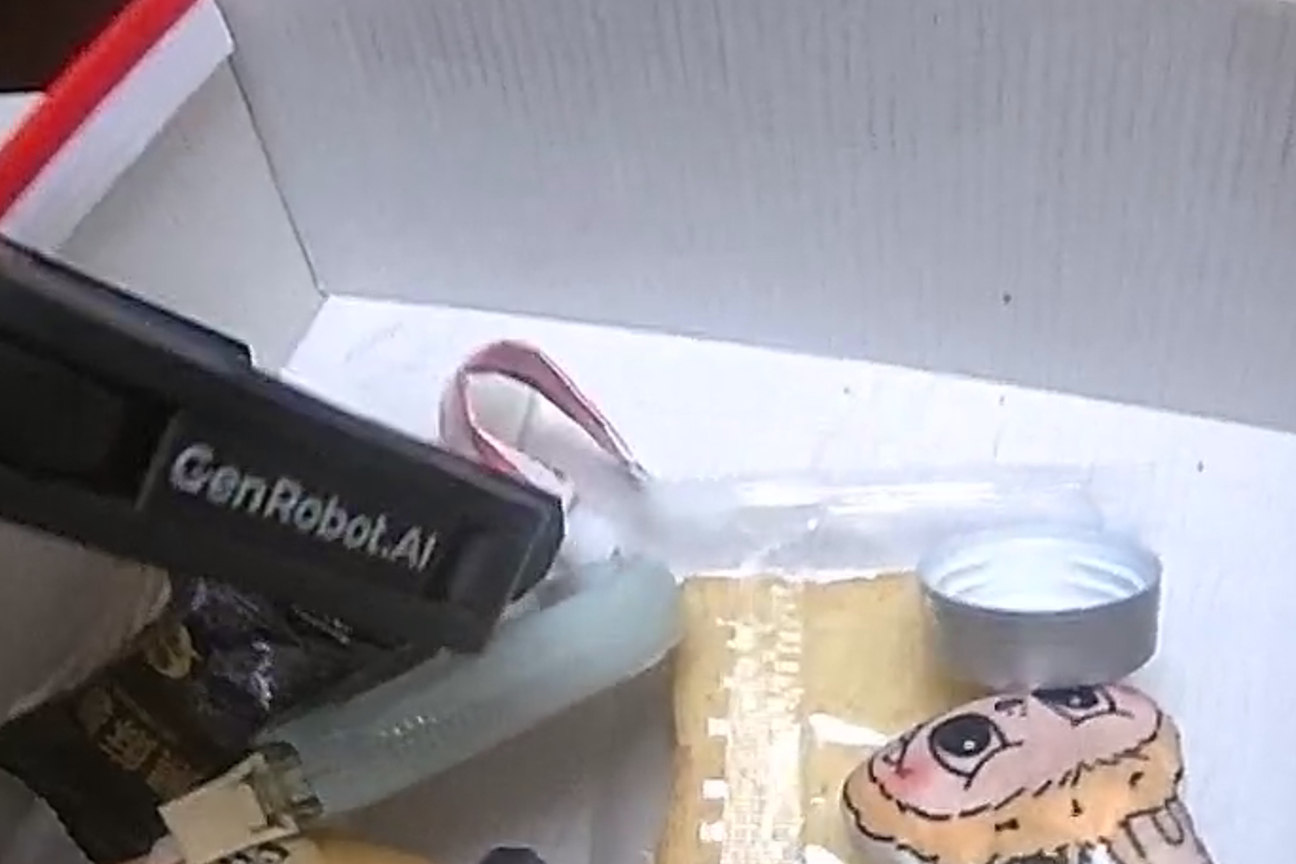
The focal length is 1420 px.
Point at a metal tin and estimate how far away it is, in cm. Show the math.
Location: (1027, 607)
Edge pixels: (931, 611), (1158, 600)
Span in pixels = √((1158 − 931)² + (611 − 600)²) = 227 px
True span ≈ 3.6 cm
Distance = focal length × true span ÷ span in pixels = 1420 × 3.6 ÷ 227 = 22.5 cm
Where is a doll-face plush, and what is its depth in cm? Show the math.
Location: (1007, 779)
Edge pixels: (858, 766), (1188, 816)
Span in pixels = √((1188 − 858)² + (816 − 766)²) = 334 px
True span ≈ 4.9 cm
Distance = focal length × true span ÷ span in pixels = 1420 × 4.9 ÷ 334 = 20.8 cm
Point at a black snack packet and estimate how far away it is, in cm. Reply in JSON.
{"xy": [218, 667], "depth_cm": 23.0}
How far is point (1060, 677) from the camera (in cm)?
21.5
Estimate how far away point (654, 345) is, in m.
0.33
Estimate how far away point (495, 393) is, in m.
0.29
